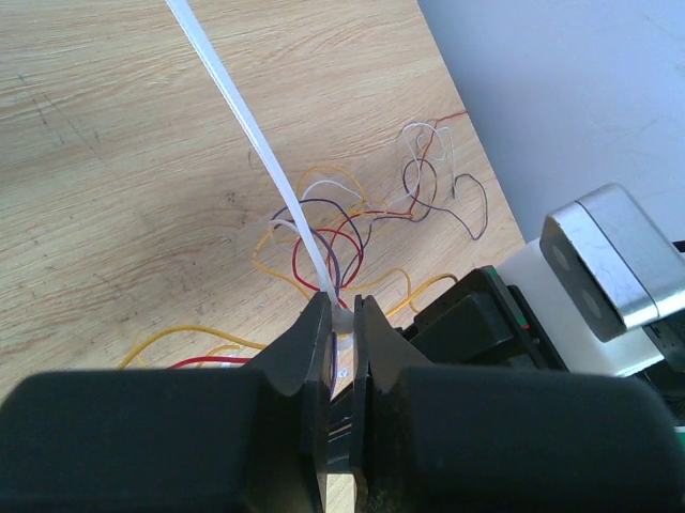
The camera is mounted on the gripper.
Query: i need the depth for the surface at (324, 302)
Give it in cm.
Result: 13.0 cm
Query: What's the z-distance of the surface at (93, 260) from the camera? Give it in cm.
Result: 26.5 cm
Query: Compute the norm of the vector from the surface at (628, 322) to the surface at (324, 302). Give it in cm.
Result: 9.1 cm
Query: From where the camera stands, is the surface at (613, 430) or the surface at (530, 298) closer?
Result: the surface at (613, 430)
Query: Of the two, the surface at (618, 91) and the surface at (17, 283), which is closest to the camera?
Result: the surface at (17, 283)
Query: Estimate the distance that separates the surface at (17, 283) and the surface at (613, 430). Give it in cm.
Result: 29.1 cm
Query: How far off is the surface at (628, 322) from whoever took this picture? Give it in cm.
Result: 12.3 cm
